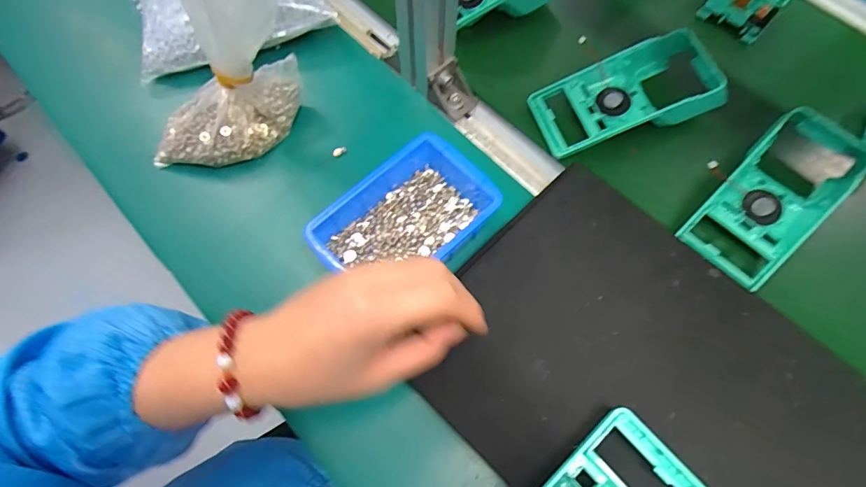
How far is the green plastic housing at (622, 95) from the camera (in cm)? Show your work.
Opposite edges: (540, 132), (715, 61)
True span ≈ 19.4 cm
Span in pixels = √((715 - 540)² + (132 - 61)²) = 189 px
Focal length ≈ 430 px
Distance = focal length × true span / span in pixels = 430 × 19.4 / 189 = 44.1 cm
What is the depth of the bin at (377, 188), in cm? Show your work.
Opposite edges: (330, 270), (469, 159)
True span ≈ 15.6 cm
Span in pixels = √((469 - 330)² + (270 - 159)²) = 178 px
Distance = focal length × true span / span in pixels = 430 × 15.6 / 178 = 37.7 cm
